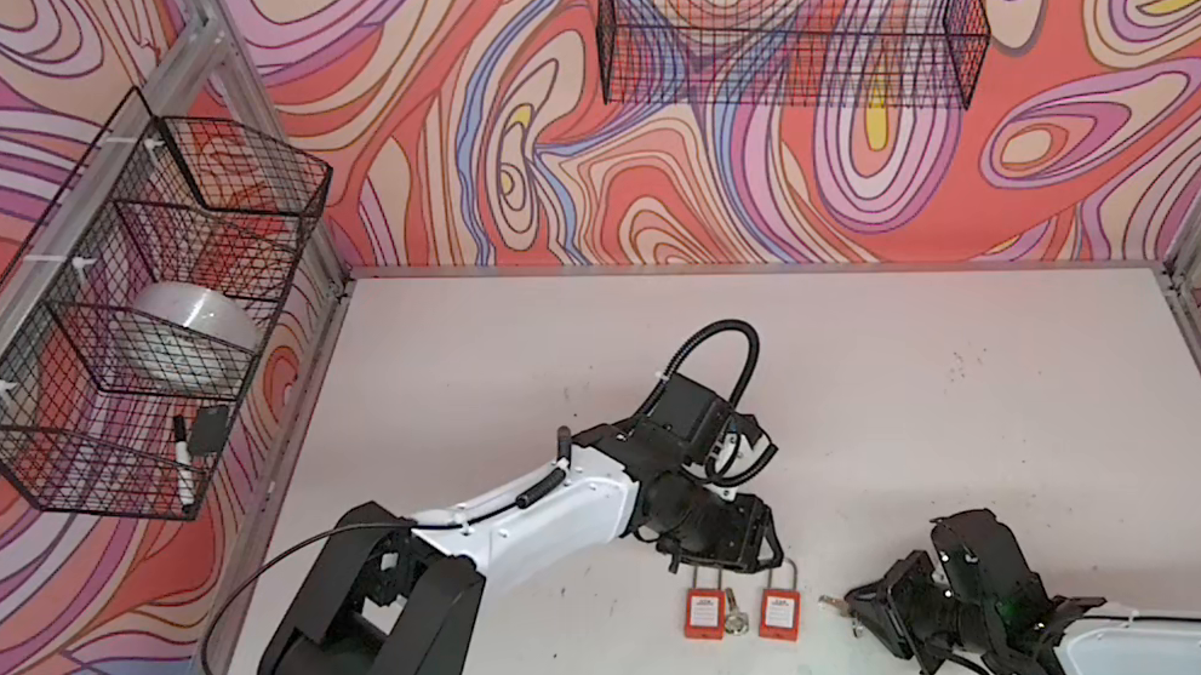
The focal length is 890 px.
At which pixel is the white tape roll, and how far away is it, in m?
(202, 341), 0.716 m
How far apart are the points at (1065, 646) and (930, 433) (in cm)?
43.3
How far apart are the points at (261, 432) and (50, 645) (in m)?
0.370
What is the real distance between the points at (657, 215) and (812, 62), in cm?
29.6
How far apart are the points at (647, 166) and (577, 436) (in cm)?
57.3
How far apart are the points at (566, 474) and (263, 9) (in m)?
0.718
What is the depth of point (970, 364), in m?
1.138
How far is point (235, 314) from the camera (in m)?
0.762
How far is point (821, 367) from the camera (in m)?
1.137
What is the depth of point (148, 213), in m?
0.755
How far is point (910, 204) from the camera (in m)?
1.213
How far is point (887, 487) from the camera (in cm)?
101.2
